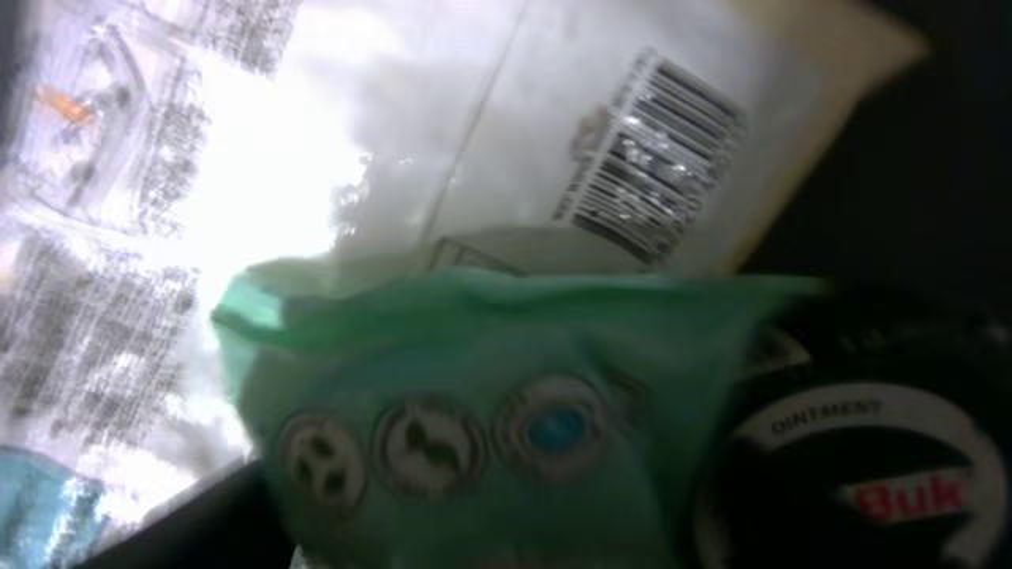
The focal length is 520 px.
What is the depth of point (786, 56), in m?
0.070
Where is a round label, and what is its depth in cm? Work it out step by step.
Pixel: (430, 449)
Endpoints: (382, 472), (477, 422)
Size in pixels = √((477 − 382)² + (472 − 422)²) = 107 px
True size ≈ 1.5 cm
Distance from the camera = focal length × true size / size in pixels = 520 × 1.5 / 107 = 7.3 cm
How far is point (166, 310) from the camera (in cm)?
8.3
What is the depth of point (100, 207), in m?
0.080
